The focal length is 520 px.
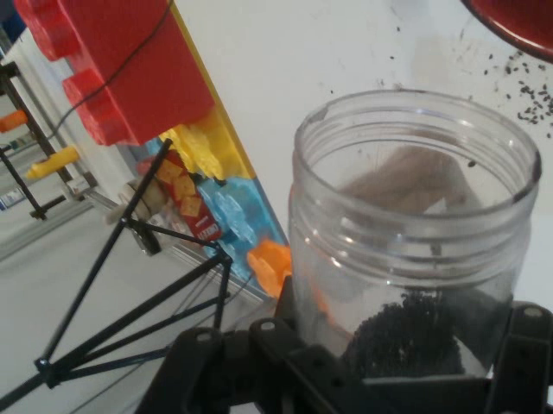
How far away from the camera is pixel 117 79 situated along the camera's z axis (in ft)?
2.60

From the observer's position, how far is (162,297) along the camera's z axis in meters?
1.03

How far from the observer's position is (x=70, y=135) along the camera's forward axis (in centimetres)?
171.8

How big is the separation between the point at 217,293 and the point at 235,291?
0.08 meters

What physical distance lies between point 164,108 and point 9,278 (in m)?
1.65

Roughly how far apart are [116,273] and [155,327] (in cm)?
69.5

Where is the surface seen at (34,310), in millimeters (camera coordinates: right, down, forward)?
(-861, 367, 1854)

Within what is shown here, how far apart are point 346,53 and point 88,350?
31.38 inches

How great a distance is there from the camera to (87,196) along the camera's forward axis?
2.36 metres

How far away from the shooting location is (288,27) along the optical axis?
0.44 metres

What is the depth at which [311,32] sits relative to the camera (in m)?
0.42

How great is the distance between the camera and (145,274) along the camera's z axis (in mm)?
1674

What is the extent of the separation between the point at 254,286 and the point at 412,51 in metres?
0.88

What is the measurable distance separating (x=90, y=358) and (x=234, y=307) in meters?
0.37

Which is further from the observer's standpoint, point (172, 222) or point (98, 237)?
point (98, 237)

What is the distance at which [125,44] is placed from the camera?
2.584ft

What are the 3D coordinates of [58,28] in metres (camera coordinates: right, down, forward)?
(-0.318, -0.256, 0.759)

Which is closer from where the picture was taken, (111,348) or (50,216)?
(111,348)

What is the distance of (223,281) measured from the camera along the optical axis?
1043 mm

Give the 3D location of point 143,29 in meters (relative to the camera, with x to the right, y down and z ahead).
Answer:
(-0.205, -0.267, 0.796)

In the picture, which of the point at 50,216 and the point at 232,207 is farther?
the point at 50,216

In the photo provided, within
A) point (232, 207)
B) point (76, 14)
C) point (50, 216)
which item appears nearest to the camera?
point (76, 14)

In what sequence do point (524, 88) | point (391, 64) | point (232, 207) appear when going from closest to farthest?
point (524, 88)
point (391, 64)
point (232, 207)
